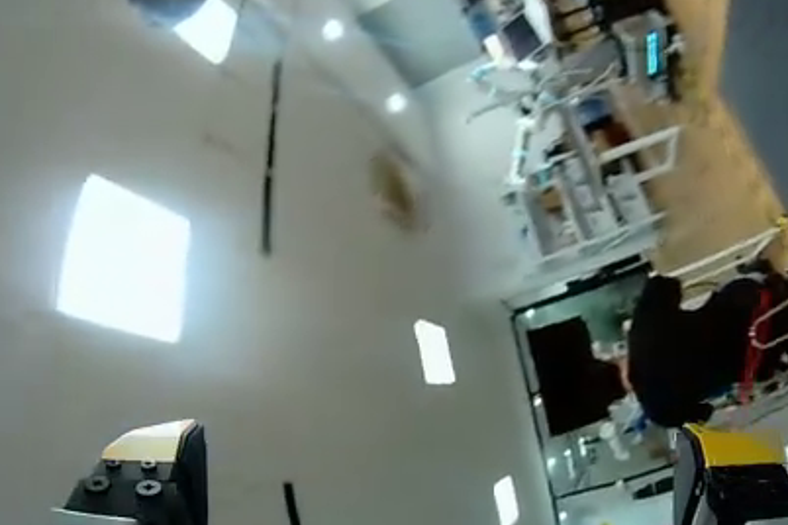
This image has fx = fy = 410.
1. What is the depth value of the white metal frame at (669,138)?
263.2 cm
